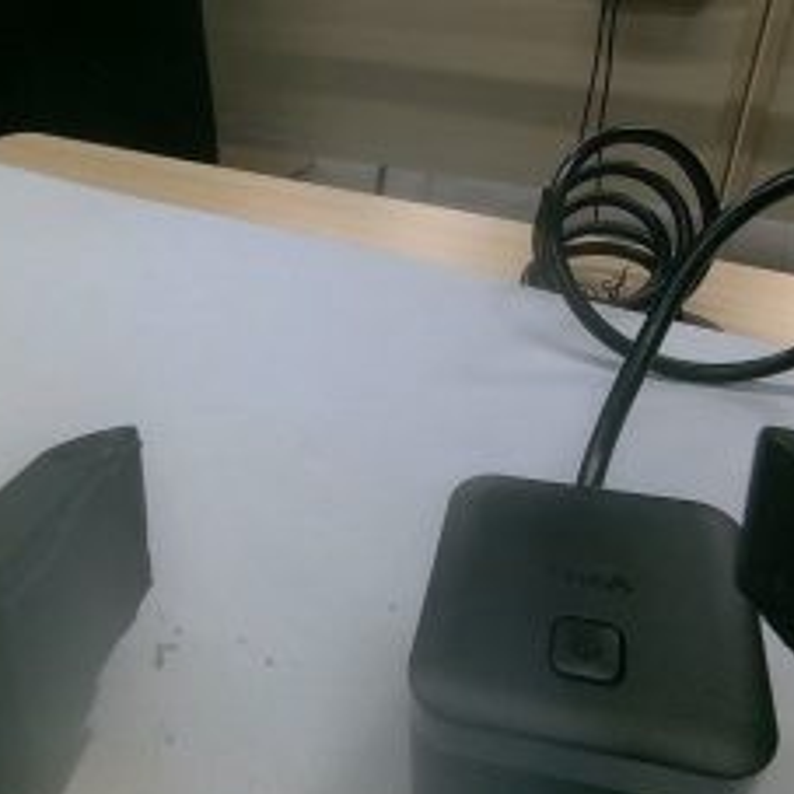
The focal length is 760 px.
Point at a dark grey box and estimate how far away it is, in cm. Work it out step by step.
Location: (592, 673)
Opposite edges: (410, 657), (760, 657)
Size in the image = 760 - 410 = 350 px
True size ≈ 5.9 cm
Distance from the camera = focal length * true size / size in the image = 760 * 5.9 / 350 = 12.8 cm
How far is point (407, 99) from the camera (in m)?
1.48
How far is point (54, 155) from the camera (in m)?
0.56
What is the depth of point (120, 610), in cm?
9.1
